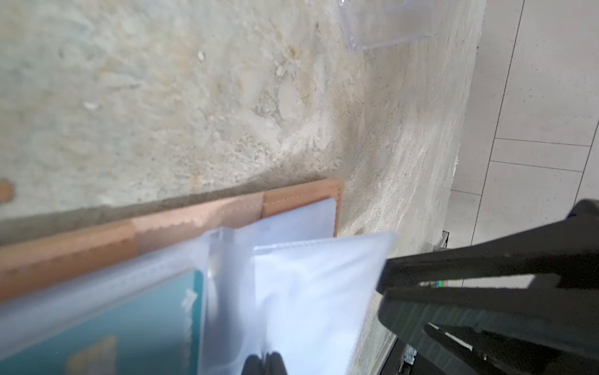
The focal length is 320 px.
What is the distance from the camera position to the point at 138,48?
58 mm

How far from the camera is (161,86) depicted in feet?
0.210

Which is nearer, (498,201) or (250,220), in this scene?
(250,220)

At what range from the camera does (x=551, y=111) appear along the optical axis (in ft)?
1.868

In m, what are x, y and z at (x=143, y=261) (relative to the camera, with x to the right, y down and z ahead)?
(-0.035, 0.015, 0.066)

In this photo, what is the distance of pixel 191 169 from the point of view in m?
0.075

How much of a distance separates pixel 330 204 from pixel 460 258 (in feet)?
0.178

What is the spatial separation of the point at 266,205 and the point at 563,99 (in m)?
0.641

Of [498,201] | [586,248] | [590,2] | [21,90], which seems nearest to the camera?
[21,90]

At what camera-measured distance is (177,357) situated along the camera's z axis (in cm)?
8.1

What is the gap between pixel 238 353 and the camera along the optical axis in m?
0.103

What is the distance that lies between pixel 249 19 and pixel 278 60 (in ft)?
0.054

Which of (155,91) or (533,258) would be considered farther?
(533,258)

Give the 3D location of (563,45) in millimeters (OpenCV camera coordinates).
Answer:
(405, -207, 547)

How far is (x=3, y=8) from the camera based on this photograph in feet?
0.133

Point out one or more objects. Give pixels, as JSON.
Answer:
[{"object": "teal credit card", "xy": [61, 359]}]

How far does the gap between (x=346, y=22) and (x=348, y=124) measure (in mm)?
41

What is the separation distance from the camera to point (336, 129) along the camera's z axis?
141mm
